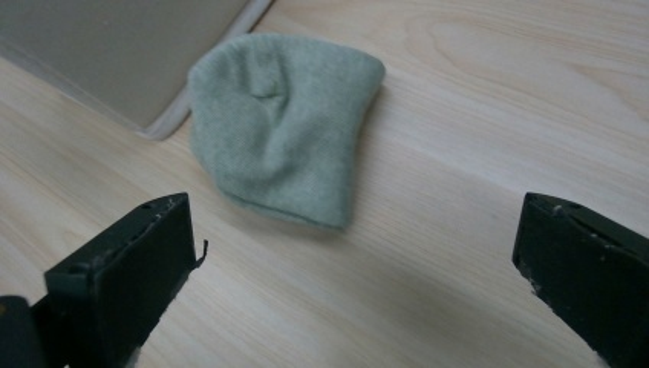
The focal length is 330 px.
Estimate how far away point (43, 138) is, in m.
0.212
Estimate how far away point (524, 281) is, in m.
0.129
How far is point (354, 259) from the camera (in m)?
0.146
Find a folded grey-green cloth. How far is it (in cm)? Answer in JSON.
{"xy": [286, 128], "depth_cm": 14.1}
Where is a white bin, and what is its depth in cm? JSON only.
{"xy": [115, 52], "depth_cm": 14.7}
